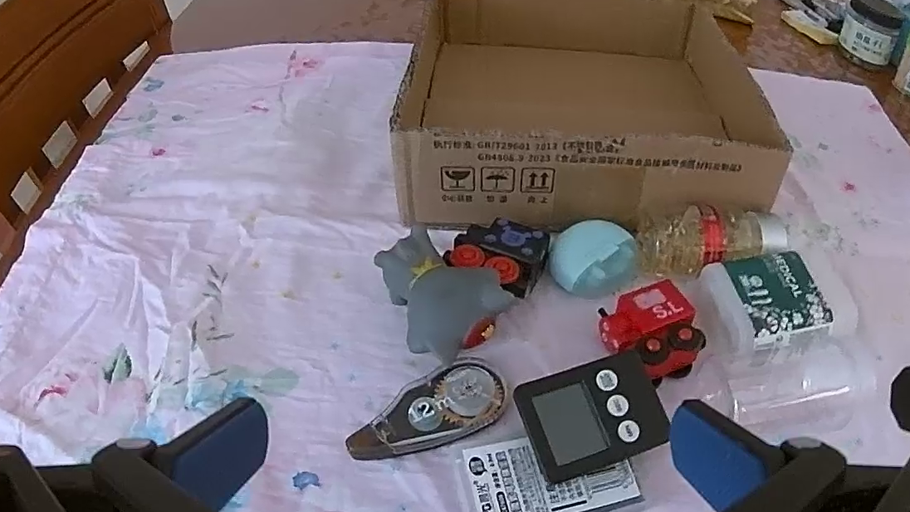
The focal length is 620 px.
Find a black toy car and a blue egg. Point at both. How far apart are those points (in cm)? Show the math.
Black toy car: pixel (503, 253), depth ≈ 35.4 cm
Blue egg: pixel (594, 257), depth ≈ 36.1 cm
Offset across the image ≈ 5.5 cm
Depth offset = 36.1 - 35.4 = 0.7 cm
Total distance = sqrt(offset across the image^2 + depth offset^2) = sqrt(5.5^2 + 0.7^2) = 5.5 cm
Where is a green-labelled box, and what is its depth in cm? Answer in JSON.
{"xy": [781, 299], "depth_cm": 31.2}
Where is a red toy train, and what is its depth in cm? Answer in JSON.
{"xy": [653, 332], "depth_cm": 31.7}
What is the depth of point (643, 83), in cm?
52.2
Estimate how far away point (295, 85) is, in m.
0.525
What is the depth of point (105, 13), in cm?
58.3
